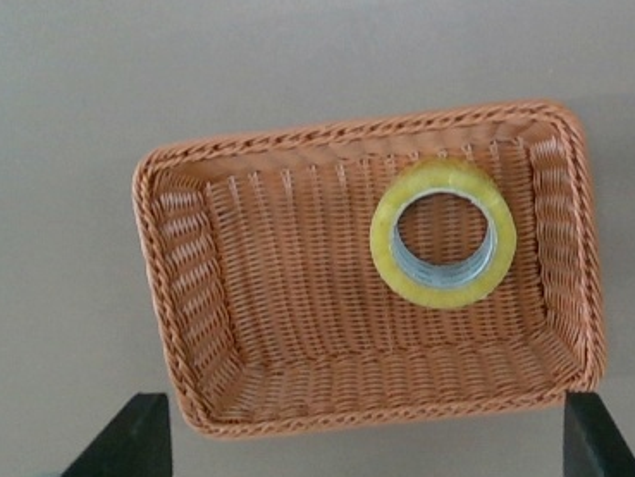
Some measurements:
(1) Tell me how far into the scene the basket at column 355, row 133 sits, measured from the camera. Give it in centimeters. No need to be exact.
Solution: 49
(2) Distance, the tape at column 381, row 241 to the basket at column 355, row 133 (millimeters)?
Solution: 85
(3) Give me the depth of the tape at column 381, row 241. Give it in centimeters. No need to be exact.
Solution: 51
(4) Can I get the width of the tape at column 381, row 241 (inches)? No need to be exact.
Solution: 4
